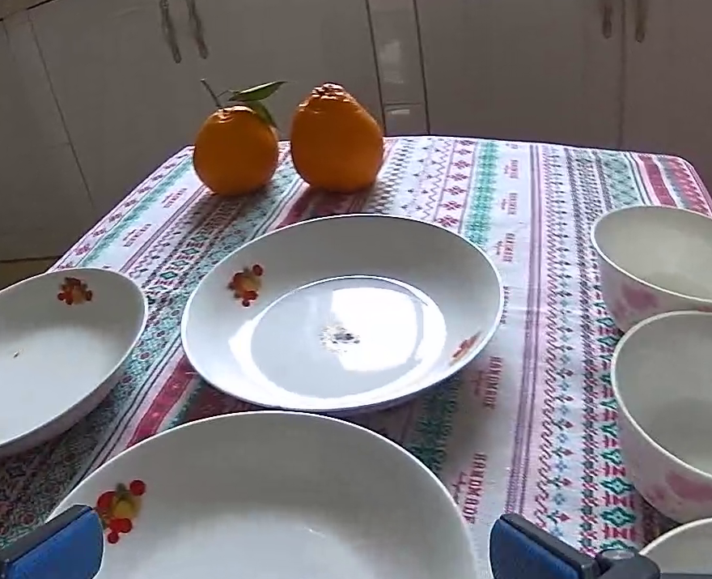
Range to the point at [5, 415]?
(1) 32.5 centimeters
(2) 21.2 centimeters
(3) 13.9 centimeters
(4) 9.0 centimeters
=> 1
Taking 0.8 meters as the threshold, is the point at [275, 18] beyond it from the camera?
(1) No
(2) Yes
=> 2
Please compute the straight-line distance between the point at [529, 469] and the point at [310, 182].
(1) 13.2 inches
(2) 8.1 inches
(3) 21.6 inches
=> 1
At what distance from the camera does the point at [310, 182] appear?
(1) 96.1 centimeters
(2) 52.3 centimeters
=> 2
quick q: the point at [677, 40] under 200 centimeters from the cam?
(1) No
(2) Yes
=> 2
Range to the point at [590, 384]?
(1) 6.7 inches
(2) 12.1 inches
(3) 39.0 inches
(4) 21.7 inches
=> 2
